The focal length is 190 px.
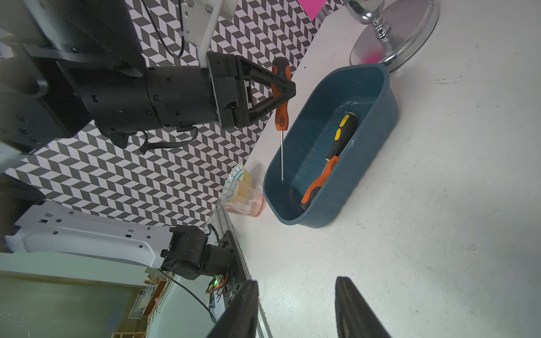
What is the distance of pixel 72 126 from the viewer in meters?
0.179

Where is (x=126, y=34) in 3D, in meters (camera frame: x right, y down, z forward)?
(-0.124, -0.105, 0.149)

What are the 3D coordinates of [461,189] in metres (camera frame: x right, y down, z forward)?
(0.173, 0.011, 0.183)

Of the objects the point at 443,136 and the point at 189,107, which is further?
the point at 443,136

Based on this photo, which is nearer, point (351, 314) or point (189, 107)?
point (351, 314)

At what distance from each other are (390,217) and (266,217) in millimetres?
245

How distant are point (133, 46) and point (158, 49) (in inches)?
17.03

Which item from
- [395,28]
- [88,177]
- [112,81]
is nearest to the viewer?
[112,81]

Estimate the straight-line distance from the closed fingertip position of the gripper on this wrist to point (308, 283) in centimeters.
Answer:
19.8

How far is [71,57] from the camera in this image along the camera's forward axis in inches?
5.55

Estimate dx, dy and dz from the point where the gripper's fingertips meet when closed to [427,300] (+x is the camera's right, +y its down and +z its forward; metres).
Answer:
(0.125, 0.054, 0.076)

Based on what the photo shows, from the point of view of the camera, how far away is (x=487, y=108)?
0.633 feet

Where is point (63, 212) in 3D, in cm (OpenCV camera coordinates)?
(-35.3, 5.3, 30.1)

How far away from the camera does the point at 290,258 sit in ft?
1.018

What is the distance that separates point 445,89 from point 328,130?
17.1 cm

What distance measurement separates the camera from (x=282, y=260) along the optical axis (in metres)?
0.323

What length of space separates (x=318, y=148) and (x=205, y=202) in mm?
476

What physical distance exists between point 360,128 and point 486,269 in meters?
0.161

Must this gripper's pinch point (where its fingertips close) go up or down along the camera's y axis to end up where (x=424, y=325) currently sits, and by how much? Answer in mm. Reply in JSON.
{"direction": "down", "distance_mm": 72}

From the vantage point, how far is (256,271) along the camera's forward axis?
1.185ft

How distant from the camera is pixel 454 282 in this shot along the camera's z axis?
0.162 metres

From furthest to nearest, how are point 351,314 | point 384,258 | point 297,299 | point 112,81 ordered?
point 297,299, point 384,258, point 112,81, point 351,314

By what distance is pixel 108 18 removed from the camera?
0.450ft

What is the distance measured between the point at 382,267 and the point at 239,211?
0.291m

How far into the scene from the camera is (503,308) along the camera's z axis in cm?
13.8

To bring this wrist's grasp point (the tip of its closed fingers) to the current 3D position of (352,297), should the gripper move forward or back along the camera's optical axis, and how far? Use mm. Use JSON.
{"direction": "back", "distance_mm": 20}

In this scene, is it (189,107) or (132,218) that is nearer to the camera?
(189,107)
